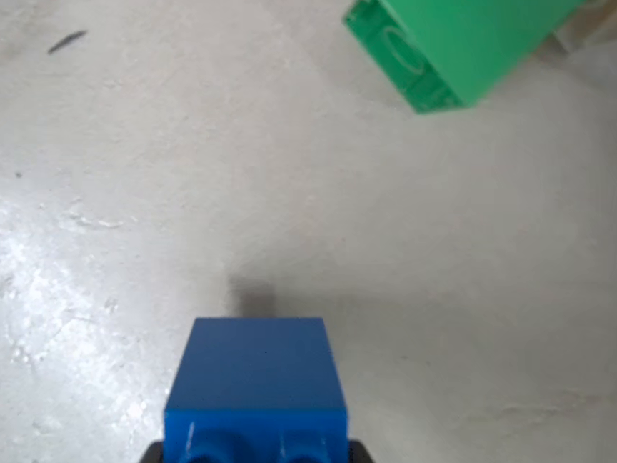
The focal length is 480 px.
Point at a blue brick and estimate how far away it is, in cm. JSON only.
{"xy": [253, 404], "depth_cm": 8.4}
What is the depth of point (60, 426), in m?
0.140
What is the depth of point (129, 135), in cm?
13.0
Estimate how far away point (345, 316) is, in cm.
13.6
